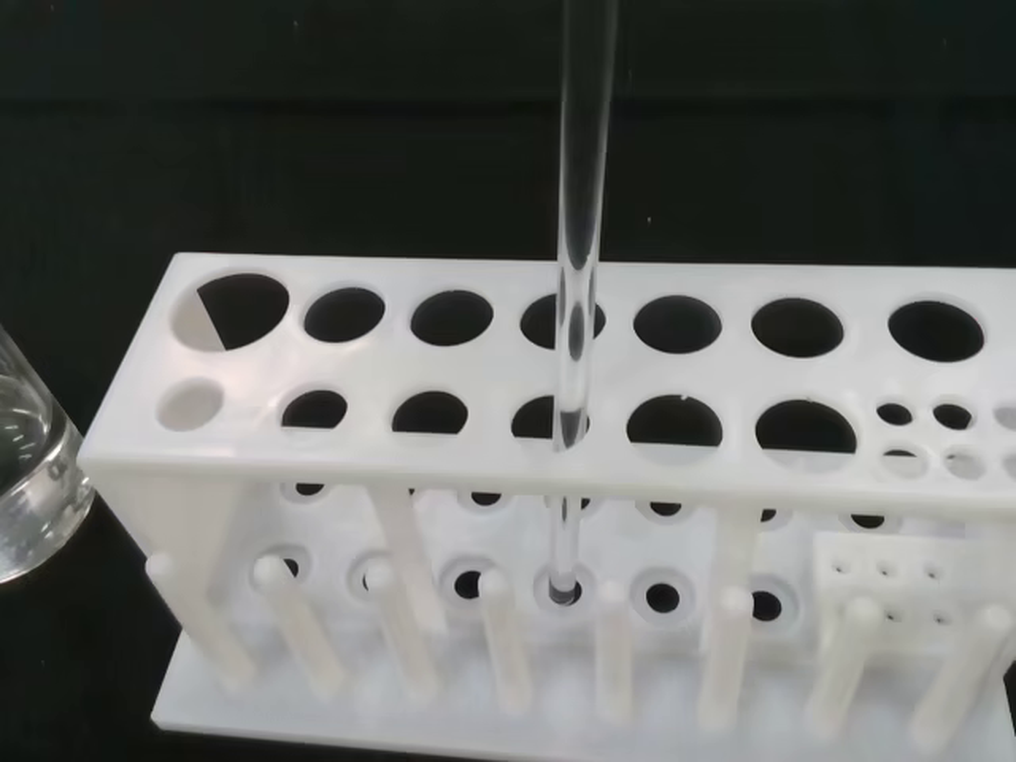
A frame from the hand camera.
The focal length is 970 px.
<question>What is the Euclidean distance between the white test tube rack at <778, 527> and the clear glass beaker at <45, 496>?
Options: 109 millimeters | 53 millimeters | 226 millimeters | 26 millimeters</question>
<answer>226 millimeters</answer>
